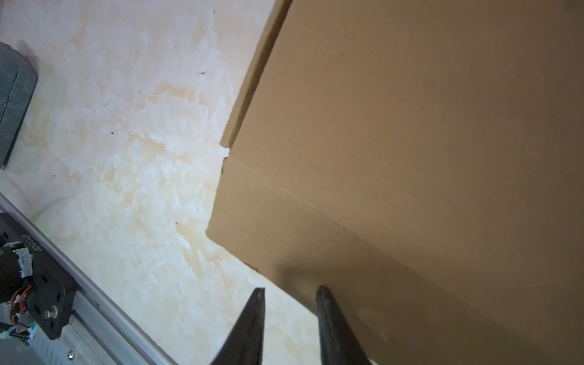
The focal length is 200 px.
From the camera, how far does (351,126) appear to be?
8.2 centimetres

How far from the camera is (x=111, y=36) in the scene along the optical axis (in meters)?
0.218

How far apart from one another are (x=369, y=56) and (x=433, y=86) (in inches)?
0.98

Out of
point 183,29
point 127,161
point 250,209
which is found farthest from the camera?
point 127,161

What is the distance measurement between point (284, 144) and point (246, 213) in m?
0.037

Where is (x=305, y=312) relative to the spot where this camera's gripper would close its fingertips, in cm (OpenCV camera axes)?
(1.2, 3.3, 4.7)

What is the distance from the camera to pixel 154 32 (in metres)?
0.195

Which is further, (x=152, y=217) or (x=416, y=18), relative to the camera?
(x=152, y=217)

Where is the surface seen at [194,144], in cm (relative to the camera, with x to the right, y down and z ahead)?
(-8.2, -3.2, 17.6)

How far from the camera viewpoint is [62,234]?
0.250 meters

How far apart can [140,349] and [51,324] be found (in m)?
0.136

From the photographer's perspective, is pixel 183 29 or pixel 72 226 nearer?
pixel 183 29

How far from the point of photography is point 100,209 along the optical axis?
22.3 centimetres

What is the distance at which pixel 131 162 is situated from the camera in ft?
0.674

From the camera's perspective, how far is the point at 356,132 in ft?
0.266

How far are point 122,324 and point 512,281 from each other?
30.3cm

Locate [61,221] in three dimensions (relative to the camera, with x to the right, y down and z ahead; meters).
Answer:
(-0.281, 0.044, 0.251)

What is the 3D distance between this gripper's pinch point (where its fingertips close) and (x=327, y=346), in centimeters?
2.5

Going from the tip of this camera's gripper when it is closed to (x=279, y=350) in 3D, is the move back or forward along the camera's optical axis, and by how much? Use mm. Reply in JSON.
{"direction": "forward", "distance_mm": 53}

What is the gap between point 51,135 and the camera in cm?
26.0

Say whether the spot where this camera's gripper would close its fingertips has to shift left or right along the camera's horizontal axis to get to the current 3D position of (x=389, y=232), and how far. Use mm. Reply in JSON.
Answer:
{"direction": "right", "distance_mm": 39}

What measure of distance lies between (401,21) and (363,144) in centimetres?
4.4

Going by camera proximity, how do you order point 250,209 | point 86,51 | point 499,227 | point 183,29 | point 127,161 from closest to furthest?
point 499,227
point 250,209
point 183,29
point 127,161
point 86,51

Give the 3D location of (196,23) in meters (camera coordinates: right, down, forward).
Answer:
(-0.081, -0.129, 0.176)

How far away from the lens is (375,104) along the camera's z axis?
7.9 centimetres

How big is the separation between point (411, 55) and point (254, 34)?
12.5cm
